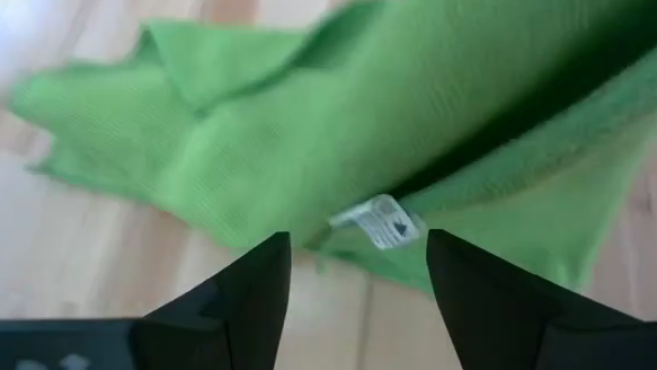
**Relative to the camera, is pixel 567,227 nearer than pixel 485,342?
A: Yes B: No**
B

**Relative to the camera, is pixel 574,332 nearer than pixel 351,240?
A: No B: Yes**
B

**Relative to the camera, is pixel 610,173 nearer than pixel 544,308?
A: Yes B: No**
B

